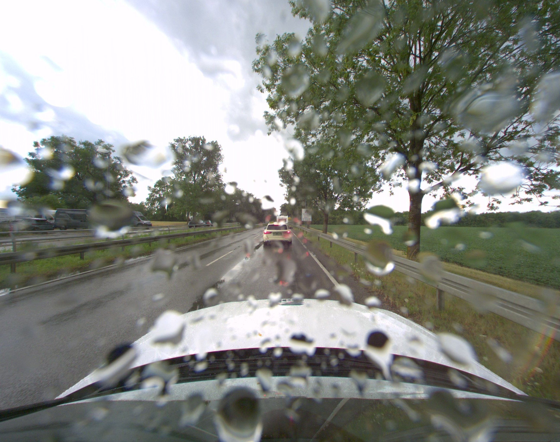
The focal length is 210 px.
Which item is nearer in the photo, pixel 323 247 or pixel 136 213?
pixel 323 247

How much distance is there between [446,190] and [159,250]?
16.4m

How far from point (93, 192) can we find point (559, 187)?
3512cm

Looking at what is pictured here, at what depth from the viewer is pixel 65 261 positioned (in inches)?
298

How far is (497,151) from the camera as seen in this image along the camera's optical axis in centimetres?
917

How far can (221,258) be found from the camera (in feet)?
28.5

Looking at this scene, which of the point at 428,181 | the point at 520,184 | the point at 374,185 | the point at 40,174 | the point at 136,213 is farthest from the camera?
the point at 136,213

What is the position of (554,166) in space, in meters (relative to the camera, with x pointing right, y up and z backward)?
(9.55, 1.87, -7.39)

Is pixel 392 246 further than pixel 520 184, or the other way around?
pixel 392 246

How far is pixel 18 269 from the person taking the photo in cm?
611

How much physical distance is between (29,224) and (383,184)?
31.4 meters

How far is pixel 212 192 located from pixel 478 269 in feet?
213

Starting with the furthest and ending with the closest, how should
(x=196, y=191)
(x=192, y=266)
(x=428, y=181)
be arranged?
(x=196, y=191)
(x=428, y=181)
(x=192, y=266)

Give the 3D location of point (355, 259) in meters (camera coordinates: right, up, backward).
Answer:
(2.53, -1.40, -7.39)

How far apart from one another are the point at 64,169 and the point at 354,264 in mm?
28461

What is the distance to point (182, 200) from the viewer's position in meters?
48.2

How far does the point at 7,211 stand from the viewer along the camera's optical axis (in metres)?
17.7

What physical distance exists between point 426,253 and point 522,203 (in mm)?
9259

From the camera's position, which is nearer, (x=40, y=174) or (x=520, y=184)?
(x=520, y=184)

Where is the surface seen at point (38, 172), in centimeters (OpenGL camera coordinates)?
(-2306, 439, -1971)

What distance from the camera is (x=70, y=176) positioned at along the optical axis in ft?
68.4

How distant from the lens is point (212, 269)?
681 cm

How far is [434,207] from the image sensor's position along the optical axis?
12488 millimetres
